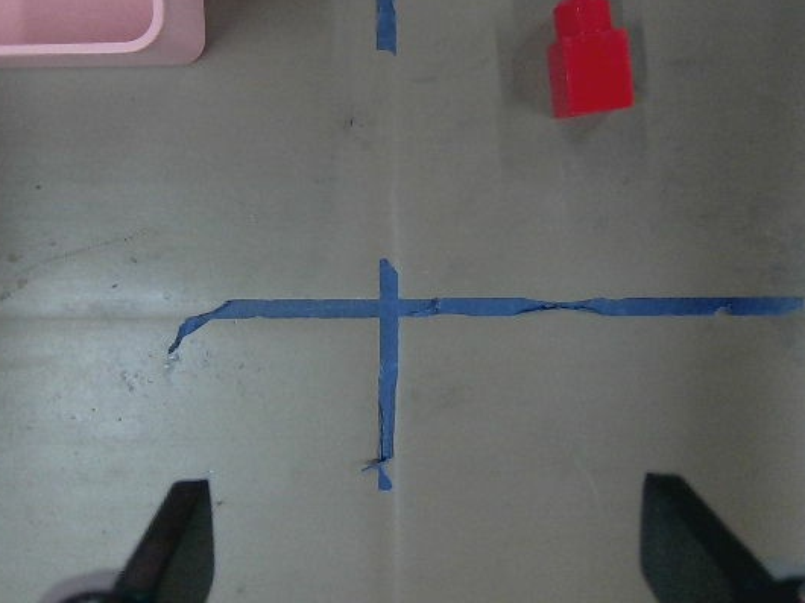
Fingertips to the red block: how far (inches)? -> roughly 9.4 inches
